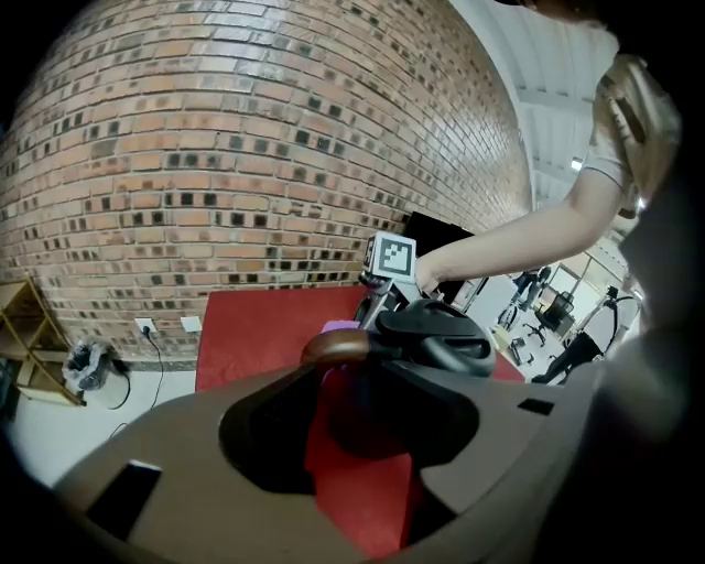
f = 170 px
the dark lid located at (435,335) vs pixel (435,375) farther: The dark lid located at (435,335).
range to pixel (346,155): 539 millimetres.
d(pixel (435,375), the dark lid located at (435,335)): 41 millimetres.
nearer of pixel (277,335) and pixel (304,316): Pixel (277,335).
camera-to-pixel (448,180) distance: 844 millimetres.
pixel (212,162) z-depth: 357 millimetres.
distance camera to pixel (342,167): 559 millimetres.
